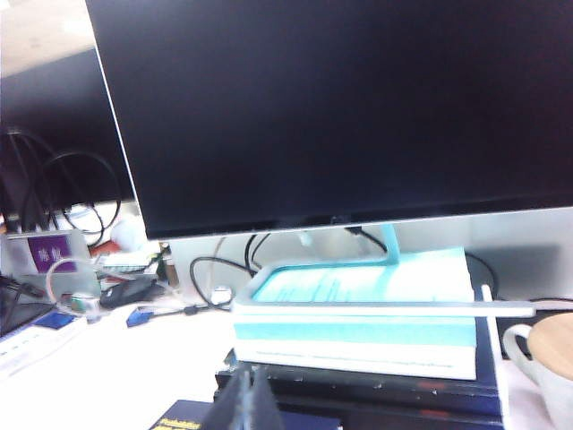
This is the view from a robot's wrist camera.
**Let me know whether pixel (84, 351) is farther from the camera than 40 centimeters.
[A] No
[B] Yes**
B

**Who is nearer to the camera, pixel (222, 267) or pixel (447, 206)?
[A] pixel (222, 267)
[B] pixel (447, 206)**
B

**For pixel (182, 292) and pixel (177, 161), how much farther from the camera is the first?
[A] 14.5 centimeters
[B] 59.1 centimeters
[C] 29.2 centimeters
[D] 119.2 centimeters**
C

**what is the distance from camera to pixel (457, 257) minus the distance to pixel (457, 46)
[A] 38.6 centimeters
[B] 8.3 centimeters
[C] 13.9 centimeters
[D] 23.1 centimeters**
C

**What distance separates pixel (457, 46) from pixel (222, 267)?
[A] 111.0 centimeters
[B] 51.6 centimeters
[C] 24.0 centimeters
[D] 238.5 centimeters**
B

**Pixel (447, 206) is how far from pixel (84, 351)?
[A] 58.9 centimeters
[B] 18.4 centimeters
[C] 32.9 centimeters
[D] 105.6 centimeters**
A

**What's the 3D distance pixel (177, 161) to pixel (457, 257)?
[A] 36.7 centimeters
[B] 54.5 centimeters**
A

